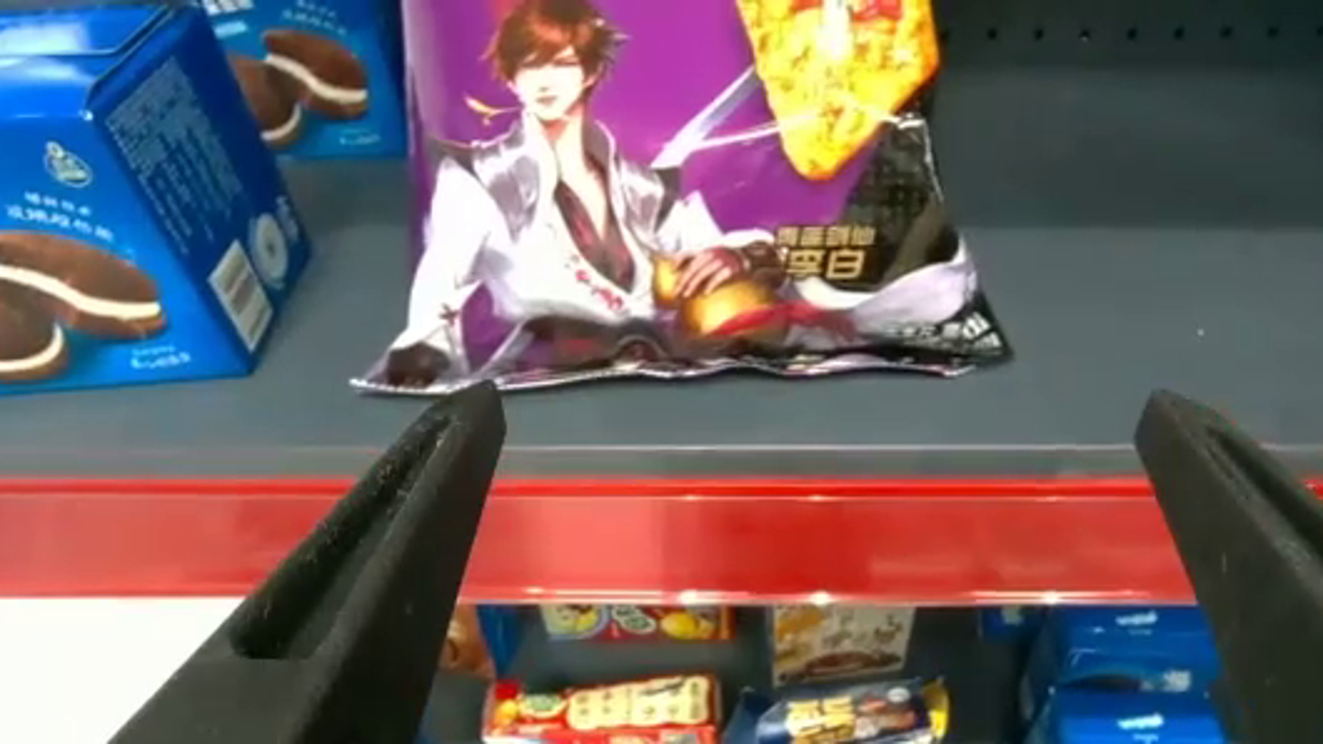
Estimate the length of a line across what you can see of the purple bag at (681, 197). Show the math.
True size ≈ 14.1 cm
Edges: (418, 197), (939, 197)
Size in pixels = 939 − 418 = 521 px
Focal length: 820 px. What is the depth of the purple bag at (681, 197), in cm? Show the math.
Depth = focal length × true size / size in pixels = 820 × 14.1 / 521 = 22.2 cm
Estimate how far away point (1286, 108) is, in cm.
39.5
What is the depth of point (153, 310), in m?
0.237
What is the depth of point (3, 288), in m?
0.228
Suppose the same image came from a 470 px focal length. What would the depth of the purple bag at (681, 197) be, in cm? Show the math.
Depth = focal length × true size / size in pixels = 470 × 14.1 / 521 = 12.7 cm
